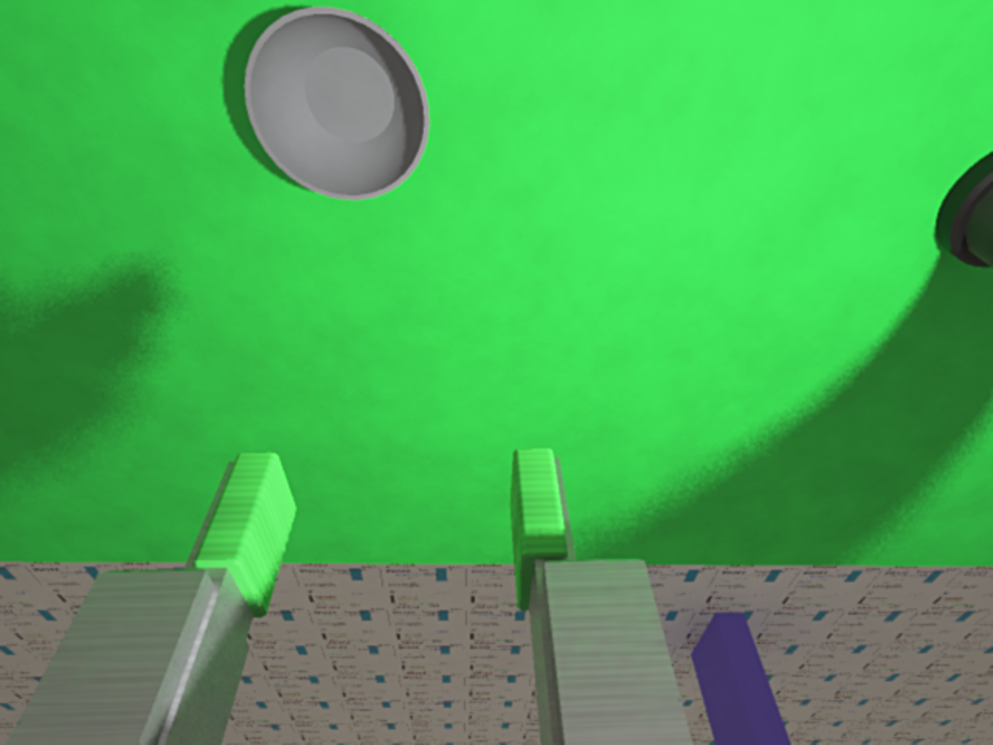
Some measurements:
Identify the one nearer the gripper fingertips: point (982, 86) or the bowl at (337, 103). The bowl
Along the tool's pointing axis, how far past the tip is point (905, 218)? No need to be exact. ~29 centimeters
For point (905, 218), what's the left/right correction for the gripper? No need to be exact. 33 centimeters right
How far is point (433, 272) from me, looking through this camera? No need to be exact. ~43 centimeters
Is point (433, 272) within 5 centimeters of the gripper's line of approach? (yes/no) No
